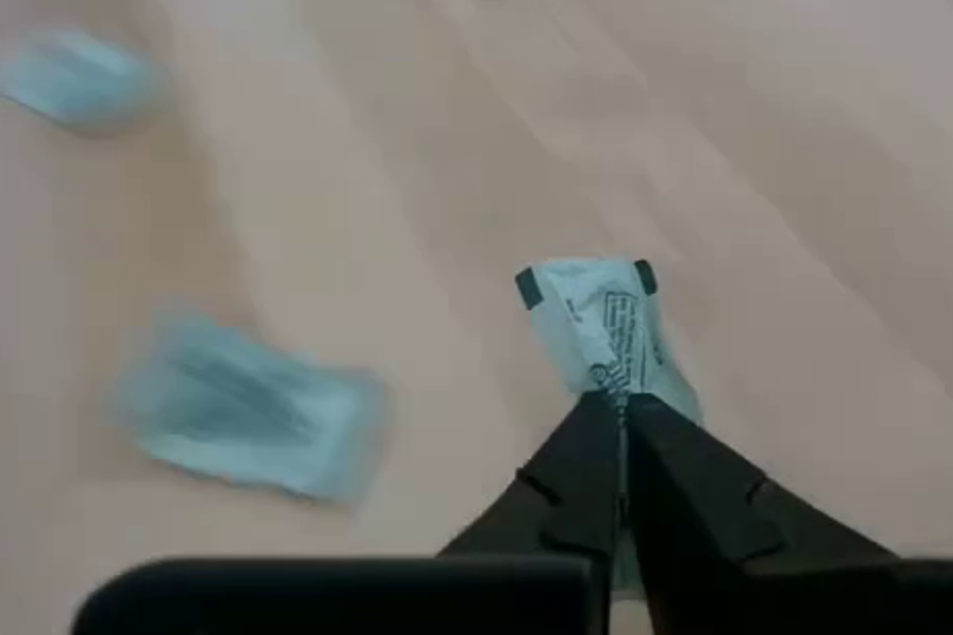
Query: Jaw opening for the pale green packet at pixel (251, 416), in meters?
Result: 0.03 m.
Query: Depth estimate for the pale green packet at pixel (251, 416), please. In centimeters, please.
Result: 16 cm.
